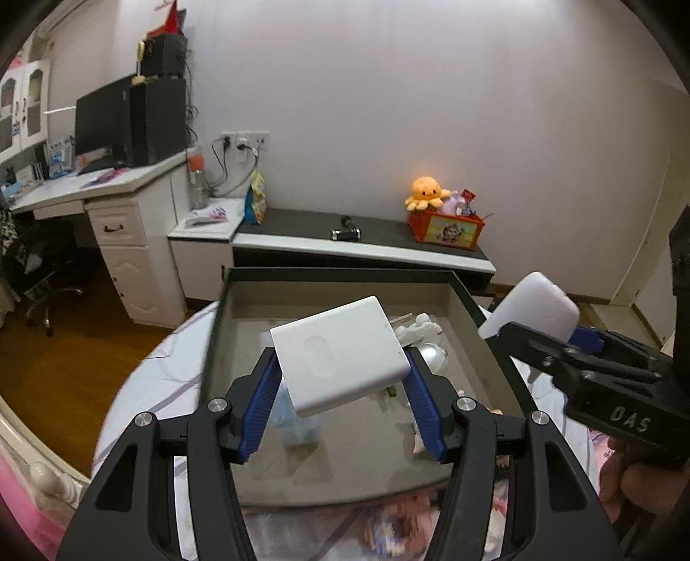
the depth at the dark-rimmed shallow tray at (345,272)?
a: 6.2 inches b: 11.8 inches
b
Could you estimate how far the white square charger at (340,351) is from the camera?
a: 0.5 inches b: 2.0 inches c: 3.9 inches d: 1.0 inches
c
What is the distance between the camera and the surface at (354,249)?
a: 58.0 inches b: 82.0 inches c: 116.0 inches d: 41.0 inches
d
